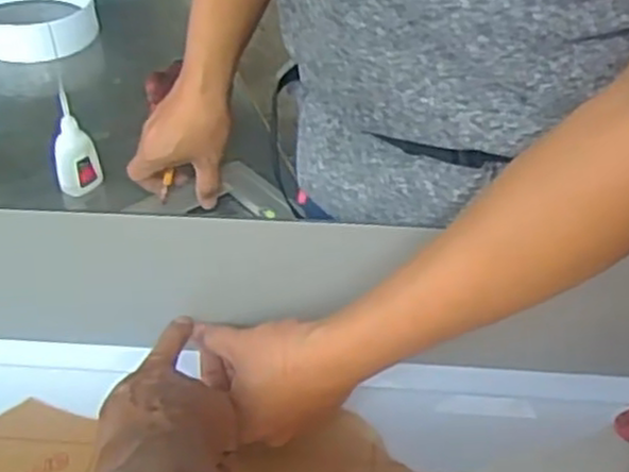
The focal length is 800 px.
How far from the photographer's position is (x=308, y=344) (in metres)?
0.49

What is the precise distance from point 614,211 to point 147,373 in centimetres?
29.2

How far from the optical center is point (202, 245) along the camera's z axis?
1.773 feet

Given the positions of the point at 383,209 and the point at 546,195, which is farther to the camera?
the point at 383,209

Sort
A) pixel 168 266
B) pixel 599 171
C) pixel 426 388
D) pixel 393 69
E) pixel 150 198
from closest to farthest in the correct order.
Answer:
pixel 599 171
pixel 393 69
pixel 168 266
pixel 426 388
pixel 150 198

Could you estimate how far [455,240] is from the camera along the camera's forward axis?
434mm

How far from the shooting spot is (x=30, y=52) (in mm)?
987

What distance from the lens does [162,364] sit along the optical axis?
525 millimetres

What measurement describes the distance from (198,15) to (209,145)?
0.389 feet

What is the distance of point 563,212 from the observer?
0.39 meters

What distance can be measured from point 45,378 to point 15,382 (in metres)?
0.03

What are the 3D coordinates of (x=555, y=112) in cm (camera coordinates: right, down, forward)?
(13.8, -7.1, 46.0)

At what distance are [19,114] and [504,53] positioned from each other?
65.0 cm

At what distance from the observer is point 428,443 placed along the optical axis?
578 millimetres

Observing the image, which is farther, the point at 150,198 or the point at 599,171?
the point at 150,198

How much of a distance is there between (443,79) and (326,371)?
7.40 inches

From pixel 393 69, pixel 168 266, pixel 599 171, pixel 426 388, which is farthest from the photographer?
pixel 426 388

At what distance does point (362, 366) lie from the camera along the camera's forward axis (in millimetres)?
483

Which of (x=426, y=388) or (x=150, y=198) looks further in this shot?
(x=150, y=198)

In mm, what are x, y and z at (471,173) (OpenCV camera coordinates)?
(100, -40, 515)

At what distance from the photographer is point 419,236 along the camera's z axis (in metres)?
0.53

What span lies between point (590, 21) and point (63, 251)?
0.37 meters

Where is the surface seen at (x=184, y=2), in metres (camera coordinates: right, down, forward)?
(-0.178, -0.318, 1.095)
